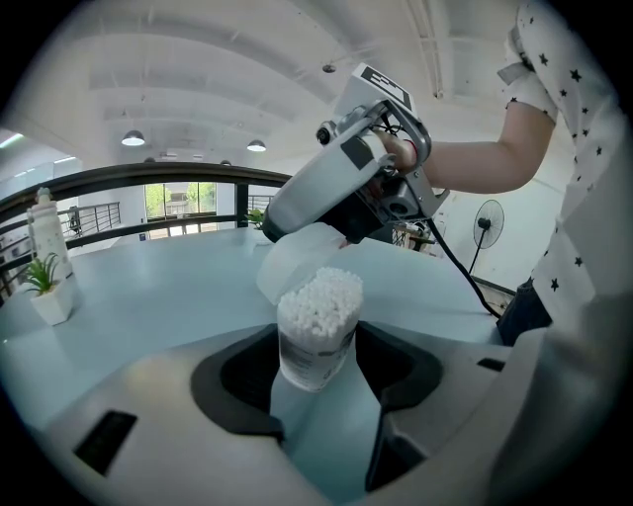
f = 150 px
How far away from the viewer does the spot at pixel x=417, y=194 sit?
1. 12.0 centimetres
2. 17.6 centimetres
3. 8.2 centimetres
1. 12.0 centimetres
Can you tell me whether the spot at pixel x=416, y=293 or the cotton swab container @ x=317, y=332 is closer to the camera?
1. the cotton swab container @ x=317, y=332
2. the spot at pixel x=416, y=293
1. the cotton swab container @ x=317, y=332
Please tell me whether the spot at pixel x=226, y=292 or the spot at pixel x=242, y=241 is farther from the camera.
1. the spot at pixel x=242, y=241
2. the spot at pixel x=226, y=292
1. the spot at pixel x=242, y=241
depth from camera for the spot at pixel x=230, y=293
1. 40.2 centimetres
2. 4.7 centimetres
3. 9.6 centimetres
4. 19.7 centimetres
4. 19.7 centimetres
